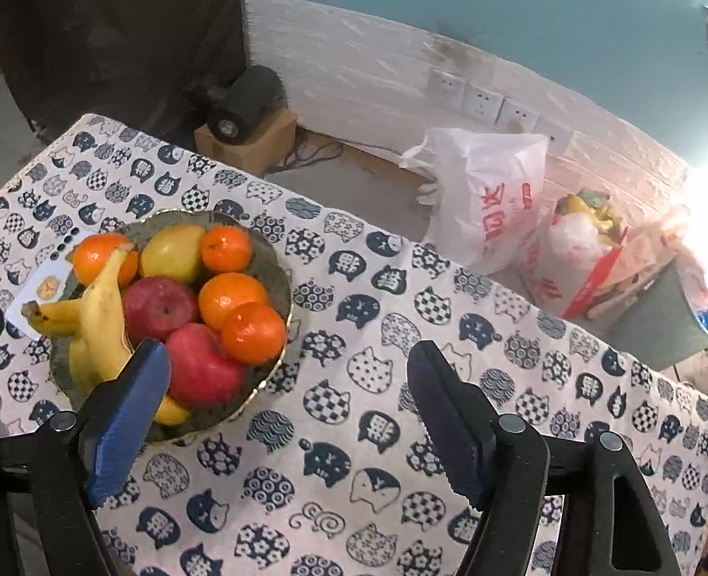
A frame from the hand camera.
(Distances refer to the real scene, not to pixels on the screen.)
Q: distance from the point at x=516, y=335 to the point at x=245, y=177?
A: 14.3 in.
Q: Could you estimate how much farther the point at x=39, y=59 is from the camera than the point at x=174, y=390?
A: 8.0 in.
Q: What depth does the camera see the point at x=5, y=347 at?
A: 11.4 in.
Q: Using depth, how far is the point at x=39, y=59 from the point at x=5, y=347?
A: 24.8 in.
